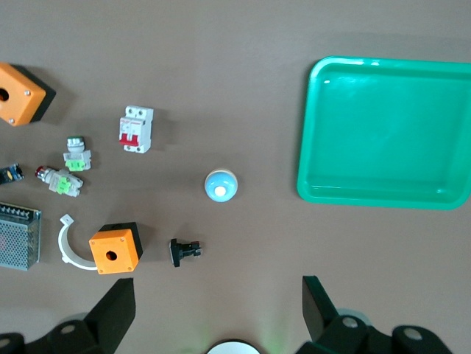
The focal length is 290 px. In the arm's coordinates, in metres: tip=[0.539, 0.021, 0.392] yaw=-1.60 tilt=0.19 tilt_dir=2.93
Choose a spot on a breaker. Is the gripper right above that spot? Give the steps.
Breaker: pixel (136, 125)
Where the gripper would land: (236, 147)
Offset right in the picture: about -0.165 m
Offset up in the picture: about 0.051 m
Picture right, in the arm's axes = (cos(yaw), sin(yaw)) = (cos(-1.60), sin(-1.60)) = (-0.029, -1.000)
Picture up, in the arm's axes = (-sin(yaw), cos(yaw)) = (1.000, -0.029)
Move = offset right * picture right + offset up * picture up = -0.165 * (-0.029, -1.000) + 0.051 * (1.000, -0.029) = (0.056, 0.164) m
Target = tip + move = (0.539, 0.021) + (0.056, 0.164) = (0.595, 0.185) m
Length of the move = sqrt(0.056^2 + 0.164^2) = 0.173 m
Lined up (within 0.02 m)? 0.173 >= 0.02, so no
